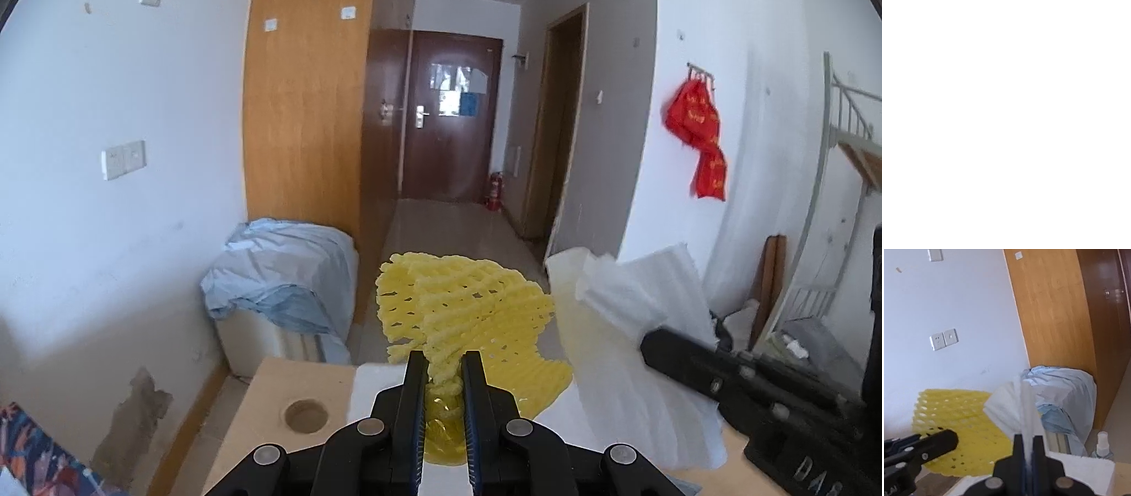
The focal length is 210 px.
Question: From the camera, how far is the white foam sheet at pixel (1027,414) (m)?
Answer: 0.11m

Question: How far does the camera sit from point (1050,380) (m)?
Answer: 1.54m

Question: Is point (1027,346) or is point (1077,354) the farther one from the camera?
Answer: point (1027,346)

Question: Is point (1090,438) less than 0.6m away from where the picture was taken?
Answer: no

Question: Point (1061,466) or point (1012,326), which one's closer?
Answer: point (1061,466)

